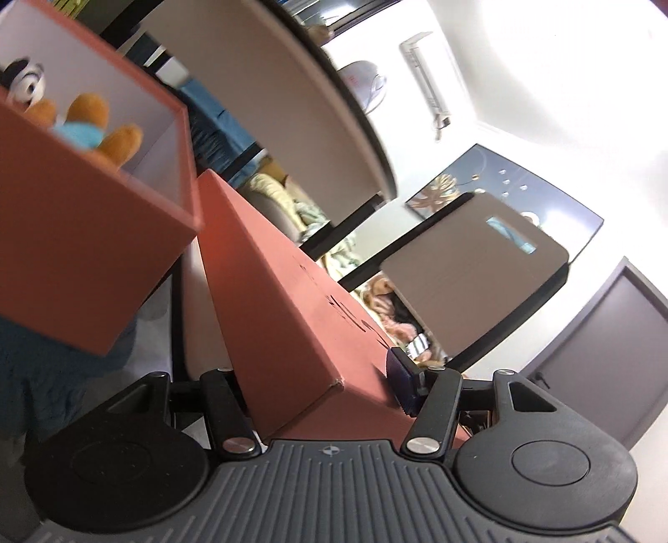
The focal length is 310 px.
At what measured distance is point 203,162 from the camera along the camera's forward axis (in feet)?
5.476

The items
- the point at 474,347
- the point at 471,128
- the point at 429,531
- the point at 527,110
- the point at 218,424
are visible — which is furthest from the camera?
the point at 471,128

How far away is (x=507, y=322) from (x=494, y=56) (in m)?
2.388

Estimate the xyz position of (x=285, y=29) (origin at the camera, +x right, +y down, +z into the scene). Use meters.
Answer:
(-0.072, -0.397, 0.371)

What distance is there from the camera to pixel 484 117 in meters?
2.495

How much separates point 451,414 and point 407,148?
9.827 feet

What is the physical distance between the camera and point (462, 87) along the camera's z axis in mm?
2342

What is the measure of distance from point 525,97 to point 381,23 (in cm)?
128.3

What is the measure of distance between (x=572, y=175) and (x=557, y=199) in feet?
0.976

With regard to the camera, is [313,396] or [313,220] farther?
[313,220]

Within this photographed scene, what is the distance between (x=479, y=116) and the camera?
8.356 ft

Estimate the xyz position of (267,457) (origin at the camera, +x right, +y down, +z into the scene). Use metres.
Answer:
(-0.013, 0.036, 0.057)

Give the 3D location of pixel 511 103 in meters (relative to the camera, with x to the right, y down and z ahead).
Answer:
(1.513, -1.495, 1.997)

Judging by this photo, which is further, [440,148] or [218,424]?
[440,148]

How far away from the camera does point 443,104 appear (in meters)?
2.398

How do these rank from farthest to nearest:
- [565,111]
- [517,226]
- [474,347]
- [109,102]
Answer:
[565,111] → [517,226] → [474,347] → [109,102]

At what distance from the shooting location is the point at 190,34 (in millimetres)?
368

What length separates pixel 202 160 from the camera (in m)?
1.663

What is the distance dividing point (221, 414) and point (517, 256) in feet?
2.041

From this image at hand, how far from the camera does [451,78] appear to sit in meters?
2.253

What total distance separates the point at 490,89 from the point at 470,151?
0.666 meters

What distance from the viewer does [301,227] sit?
5.186 ft

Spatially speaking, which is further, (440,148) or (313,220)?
(440,148)
